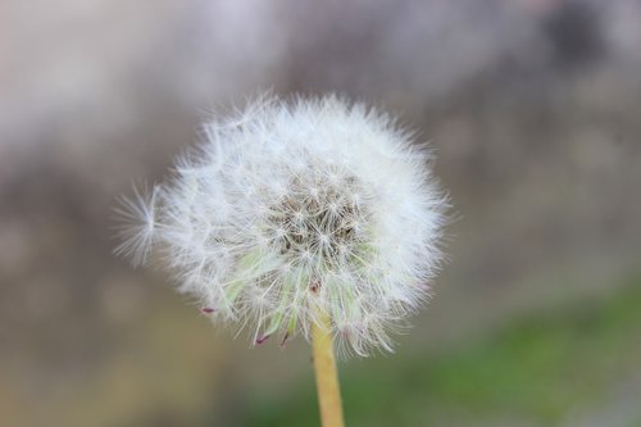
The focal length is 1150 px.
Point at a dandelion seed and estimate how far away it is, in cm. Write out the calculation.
Pixel: (298, 222)
Opposite edges: (121, 212), (439, 230)
Size in pixels = √((439 − 121)² + (230 − 212)²) = 319 px
True size ≈ 4.5 cm
Distance = focal length × true size ÷ size in pixels = 1150 × 4.5 ÷ 319 = 16.2 cm
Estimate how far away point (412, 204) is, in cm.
16.2
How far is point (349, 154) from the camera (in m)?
0.16
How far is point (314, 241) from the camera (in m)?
0.16
